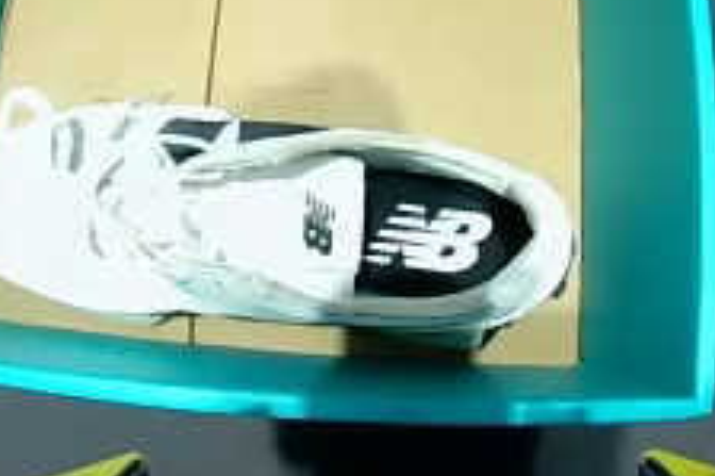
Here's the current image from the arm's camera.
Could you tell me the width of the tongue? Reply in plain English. Probably around 4.3cm.
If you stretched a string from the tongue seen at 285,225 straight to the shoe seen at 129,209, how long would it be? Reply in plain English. That's roughly 7.1cm.
